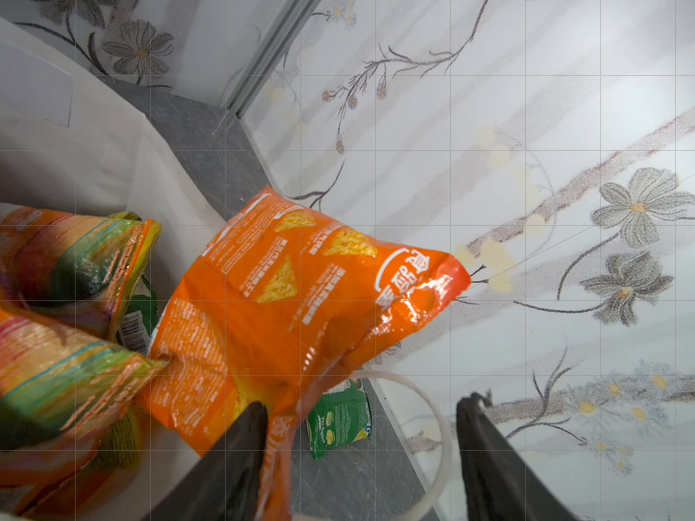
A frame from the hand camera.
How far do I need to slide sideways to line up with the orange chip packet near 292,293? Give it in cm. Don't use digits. three centimetres to the left
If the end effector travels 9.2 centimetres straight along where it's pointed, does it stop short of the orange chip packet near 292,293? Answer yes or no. no
